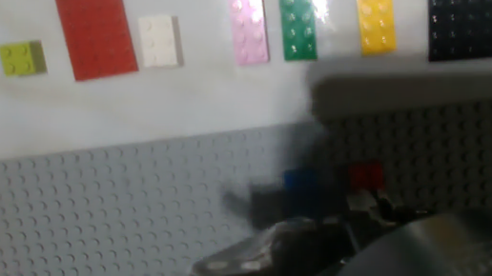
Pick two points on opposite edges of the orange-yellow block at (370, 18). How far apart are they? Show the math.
Actual size ≈ 1.6 cm
Edge pixels: (358, 20), (392, 17)
Size in the image = √((392 − 358)² + (20 − 17)²) = 34 px
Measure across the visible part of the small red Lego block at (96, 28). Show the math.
Actual size ≈ 3.1 cm
Edge pixels: (65, 36), (126, 22)
Size in the image = √((126 − 65)² + (36 − 22)²) = 63 px
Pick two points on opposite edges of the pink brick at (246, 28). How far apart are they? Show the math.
Actual size ≈ 1.5 cm
Edge pixels: (233, 30), (264, 27)
Size in the image = √((264 − 233)² + (30 − 27)²) = 31 px
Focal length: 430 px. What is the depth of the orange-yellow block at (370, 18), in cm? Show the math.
Distance = focal length × actual size ÷ size in the image = 430 × 1.6 ÷ 34 = 20.2 cm
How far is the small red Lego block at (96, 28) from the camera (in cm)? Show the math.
Distance = focal length × actual size ÷ size in the image = 430 × 3.1 ÷ 63 = 21.2 cm
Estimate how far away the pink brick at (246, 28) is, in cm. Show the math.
Distance = focal length × actual size ÷ size in the image = 430 × 1.5 ÷ 31 = 20.8 cm
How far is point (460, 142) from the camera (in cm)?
21.3
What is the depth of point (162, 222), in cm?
22.5
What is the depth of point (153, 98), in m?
0.216
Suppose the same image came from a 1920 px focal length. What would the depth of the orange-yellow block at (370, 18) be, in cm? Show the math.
Distance = focal length × actual size ÷ size in the image = 1920 × 1.6 ÷ 34 = 90.4 cm
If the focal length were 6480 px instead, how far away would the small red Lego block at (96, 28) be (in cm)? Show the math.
Distance = focal length × actual size ÷ size in the image = 6480 × 3.1 ÷ 63 = 318.9 cm
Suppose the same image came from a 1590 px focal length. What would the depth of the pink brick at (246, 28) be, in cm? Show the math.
Distance = focal length × actual size ÷ size in the image = 1590 × 1.5 ÷ 31 = 76.9 cm
